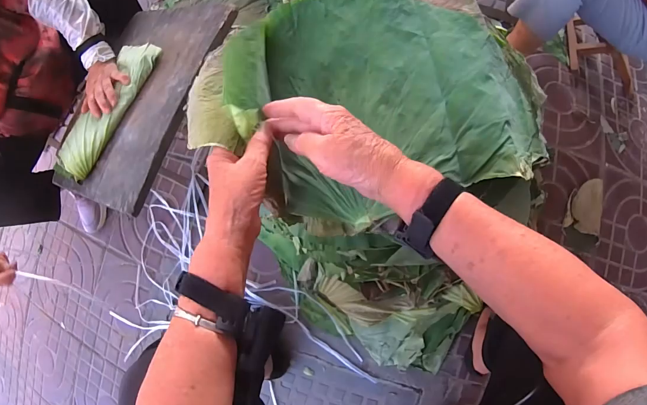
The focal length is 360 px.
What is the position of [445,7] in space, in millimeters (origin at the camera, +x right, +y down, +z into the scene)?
(170, -269, 430)

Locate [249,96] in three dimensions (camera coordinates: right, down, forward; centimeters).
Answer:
(-8.3, -11.9, 38.9)

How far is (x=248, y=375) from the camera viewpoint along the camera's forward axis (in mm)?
313

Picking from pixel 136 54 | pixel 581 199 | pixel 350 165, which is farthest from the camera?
pixel 581 199

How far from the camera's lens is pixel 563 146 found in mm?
829

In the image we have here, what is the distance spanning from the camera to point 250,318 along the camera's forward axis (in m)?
0.33

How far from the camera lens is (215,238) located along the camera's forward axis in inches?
12.23

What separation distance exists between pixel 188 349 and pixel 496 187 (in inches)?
15.53

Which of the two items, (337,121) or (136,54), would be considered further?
(136,54)

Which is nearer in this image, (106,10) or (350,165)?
(350,165)

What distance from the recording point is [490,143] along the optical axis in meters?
0.37

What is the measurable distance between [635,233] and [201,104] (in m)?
1.09

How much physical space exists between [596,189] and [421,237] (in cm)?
77.9

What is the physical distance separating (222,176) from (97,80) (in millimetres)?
506

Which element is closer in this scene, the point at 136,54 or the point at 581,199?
the point at 136,54

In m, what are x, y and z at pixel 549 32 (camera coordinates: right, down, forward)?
(0.515, -0.385, 0.639)

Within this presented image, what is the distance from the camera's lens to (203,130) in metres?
0.37

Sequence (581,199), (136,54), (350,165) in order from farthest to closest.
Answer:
(581,199) > (136,54) > (350,165)

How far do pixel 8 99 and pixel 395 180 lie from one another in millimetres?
884

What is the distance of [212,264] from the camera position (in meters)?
0.30

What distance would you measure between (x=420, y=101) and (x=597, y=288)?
0.910 feet

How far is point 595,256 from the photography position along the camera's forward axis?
735 millimetres

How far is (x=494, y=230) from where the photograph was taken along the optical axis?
0.26 meters
